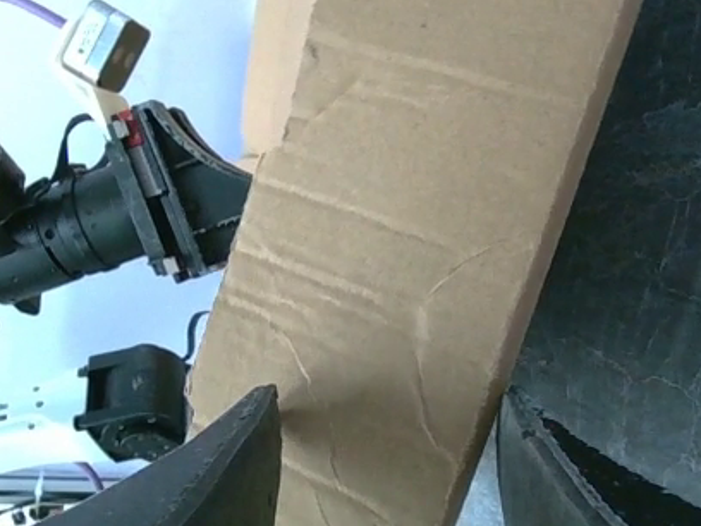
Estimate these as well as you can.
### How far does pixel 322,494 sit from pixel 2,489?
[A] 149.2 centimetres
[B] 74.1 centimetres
B

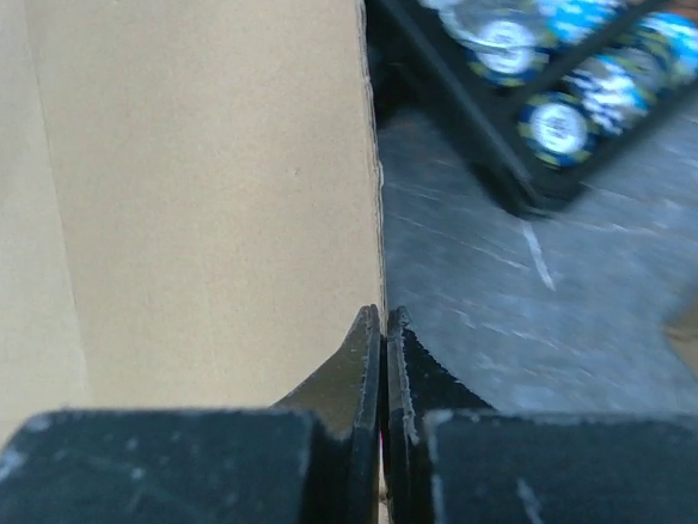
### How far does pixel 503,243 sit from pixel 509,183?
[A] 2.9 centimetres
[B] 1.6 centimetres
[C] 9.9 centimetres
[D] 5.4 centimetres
D

